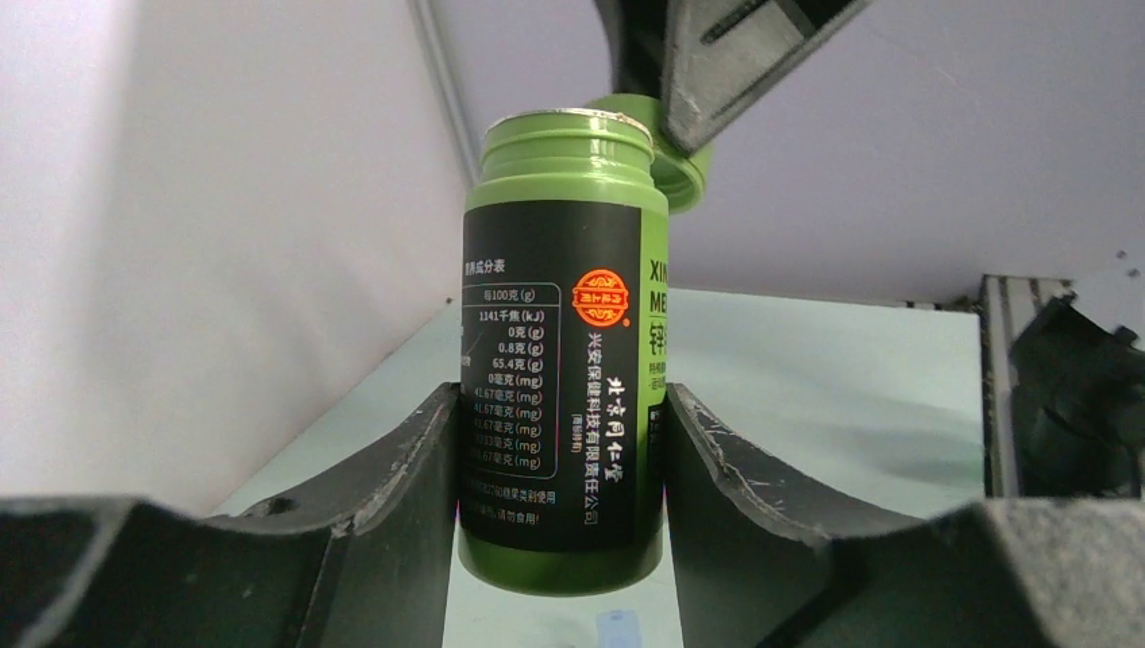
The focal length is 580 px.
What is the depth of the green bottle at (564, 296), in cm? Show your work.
Physical size ≈ 10.0 cm
Endpoints: (558, 593), (568, 109)
Apparent size = √((568 − 558)² + (593 − 109)²) = 484 px
Depth = focal length × physical size ÷ apparent size = 580 × 10.0 ÷ 484 = 12.0 cm
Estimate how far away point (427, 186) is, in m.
0.883
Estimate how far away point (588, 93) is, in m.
0.802
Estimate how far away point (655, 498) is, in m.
0.127
